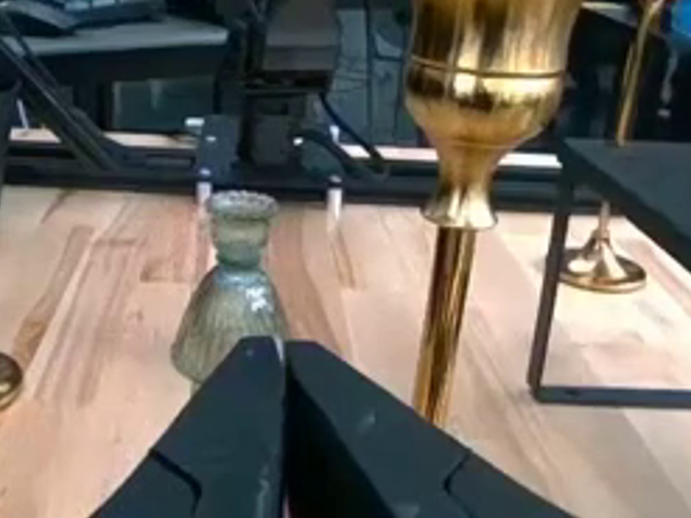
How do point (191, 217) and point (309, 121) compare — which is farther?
point (309, 121)

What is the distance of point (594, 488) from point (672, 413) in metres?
0.09

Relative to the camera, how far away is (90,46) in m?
1.09

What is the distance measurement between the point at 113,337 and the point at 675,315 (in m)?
0.36

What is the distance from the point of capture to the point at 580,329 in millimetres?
587

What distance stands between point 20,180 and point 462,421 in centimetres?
46.1

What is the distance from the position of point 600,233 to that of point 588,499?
11.50 inches

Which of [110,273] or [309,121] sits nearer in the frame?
[110,273]

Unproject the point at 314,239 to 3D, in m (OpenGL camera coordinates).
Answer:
(-0.026, 0.015, -0.689)

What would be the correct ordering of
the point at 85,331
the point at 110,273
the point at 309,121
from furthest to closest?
the point at 309,121 → the point at 110,273 → the point at 85,331

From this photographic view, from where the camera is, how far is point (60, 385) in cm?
46.1

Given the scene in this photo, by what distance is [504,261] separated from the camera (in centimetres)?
68.1

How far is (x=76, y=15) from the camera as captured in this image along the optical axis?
1.11 metres

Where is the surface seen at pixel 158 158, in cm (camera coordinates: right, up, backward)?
(-16.6, 8.9, -77.9)

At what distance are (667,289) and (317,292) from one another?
0.24 m

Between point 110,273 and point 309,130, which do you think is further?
point 309,130

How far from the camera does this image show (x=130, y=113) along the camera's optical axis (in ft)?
3.88

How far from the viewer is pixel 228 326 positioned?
1.591 feet

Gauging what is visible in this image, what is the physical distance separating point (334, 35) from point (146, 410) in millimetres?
359

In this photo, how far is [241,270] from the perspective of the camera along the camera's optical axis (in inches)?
19.14

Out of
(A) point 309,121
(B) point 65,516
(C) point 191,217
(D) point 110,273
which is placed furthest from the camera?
(A) point 309,121

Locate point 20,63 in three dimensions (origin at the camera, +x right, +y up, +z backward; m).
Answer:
(-0.274, 0.165, -0.728)

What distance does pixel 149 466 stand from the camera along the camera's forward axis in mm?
71
